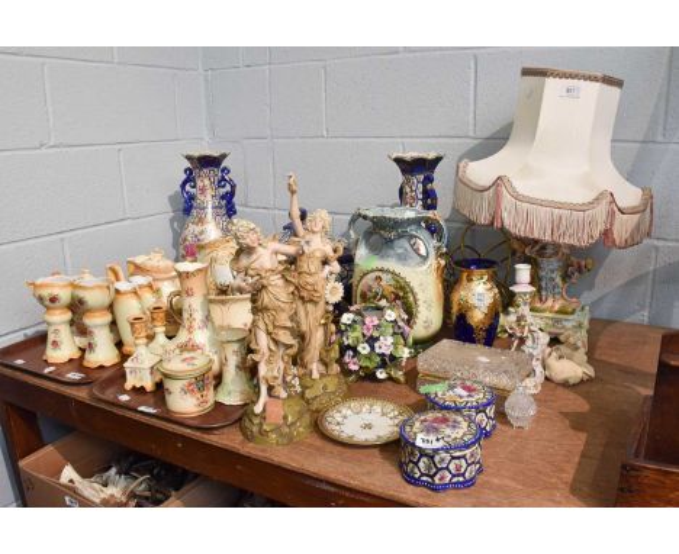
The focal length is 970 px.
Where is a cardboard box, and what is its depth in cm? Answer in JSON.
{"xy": [92, 464], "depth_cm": 238.7}
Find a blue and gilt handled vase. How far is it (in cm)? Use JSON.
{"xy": [205, 202], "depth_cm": 242.2}
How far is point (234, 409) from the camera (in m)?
1.914
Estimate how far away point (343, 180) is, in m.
2.666
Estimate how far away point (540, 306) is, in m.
2.186
